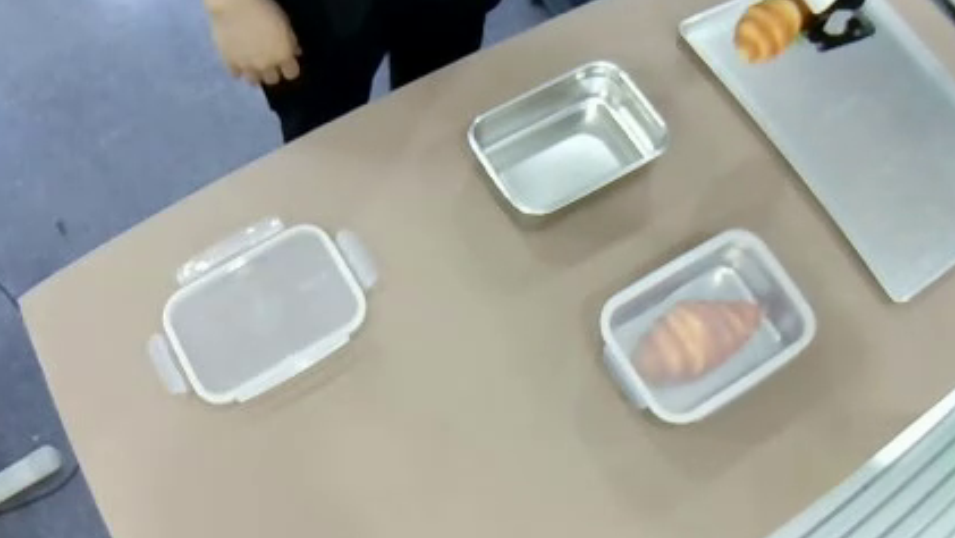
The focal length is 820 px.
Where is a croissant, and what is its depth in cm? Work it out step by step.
Position in the image: (697, 334)
Edges: (676, 306), (716, 366)
Size in the image = √((716 − 676)² + (366 − 306)²) = 72 px
Actual size ≈ 7.0 cm
Distance = focal length × actual size / size in the image = 820 × 7.0 / 72 = 79.7 cm
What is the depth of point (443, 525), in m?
0.737
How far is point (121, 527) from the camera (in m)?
0.732
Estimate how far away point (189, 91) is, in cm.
190.2
